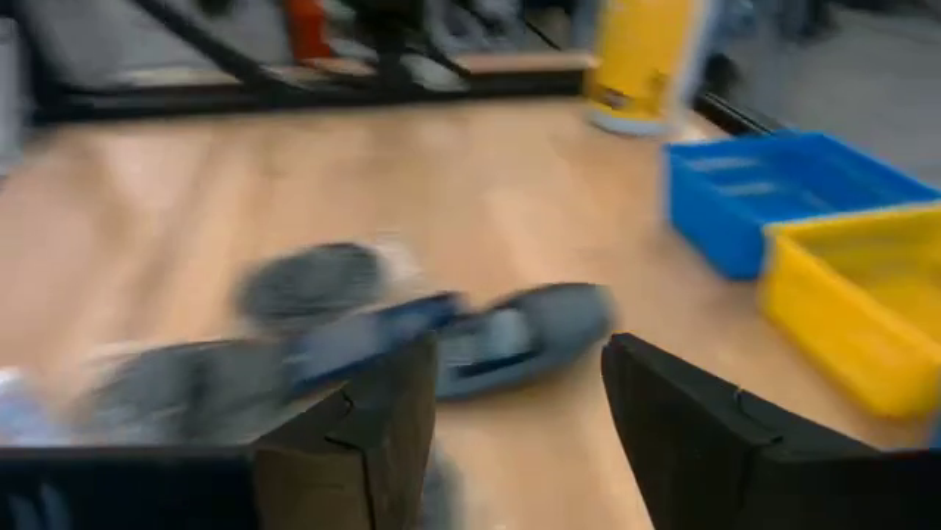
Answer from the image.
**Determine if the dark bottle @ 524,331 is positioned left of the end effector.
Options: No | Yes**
No

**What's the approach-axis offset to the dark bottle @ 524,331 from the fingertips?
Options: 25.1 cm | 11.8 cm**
11.8 cm

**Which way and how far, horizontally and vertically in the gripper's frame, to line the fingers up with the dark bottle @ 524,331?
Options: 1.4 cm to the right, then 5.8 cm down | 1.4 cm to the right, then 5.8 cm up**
1.4 cm to the right, then 5.8 cm down

